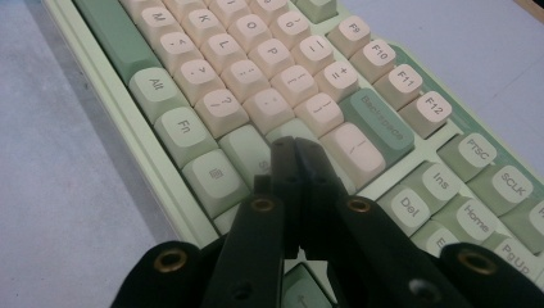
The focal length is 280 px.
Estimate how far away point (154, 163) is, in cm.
10.7
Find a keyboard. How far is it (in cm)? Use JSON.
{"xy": [220, 76], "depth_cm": 12.9}
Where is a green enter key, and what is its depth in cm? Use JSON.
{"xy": [367, 112], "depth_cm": 12.5}
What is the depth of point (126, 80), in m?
0.12
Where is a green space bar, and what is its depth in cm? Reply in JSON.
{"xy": [131, 55], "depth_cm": 12.0}
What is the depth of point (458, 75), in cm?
21.2
